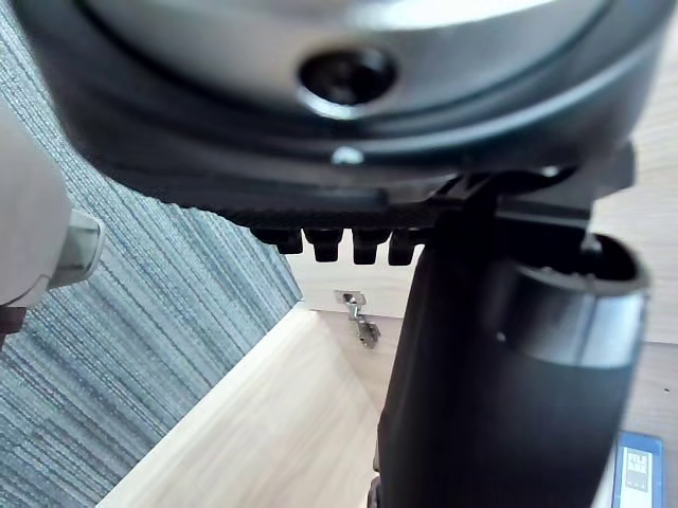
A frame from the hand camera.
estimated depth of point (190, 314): 45.0 centimeters
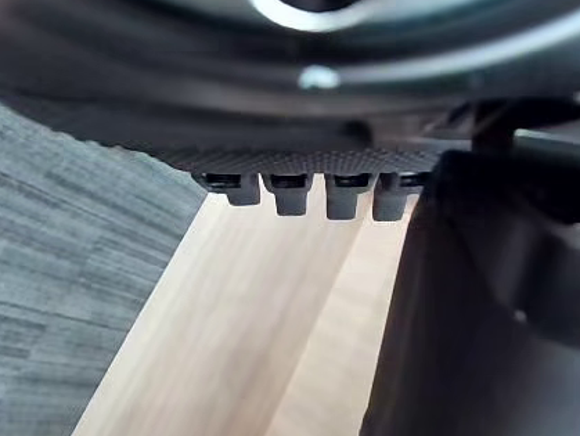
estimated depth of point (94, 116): 6.3 centimeters
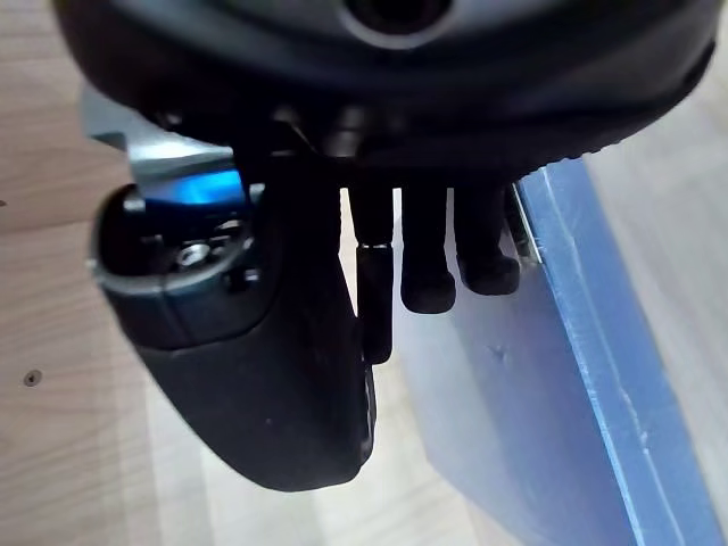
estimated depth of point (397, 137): 5.1 centimeters
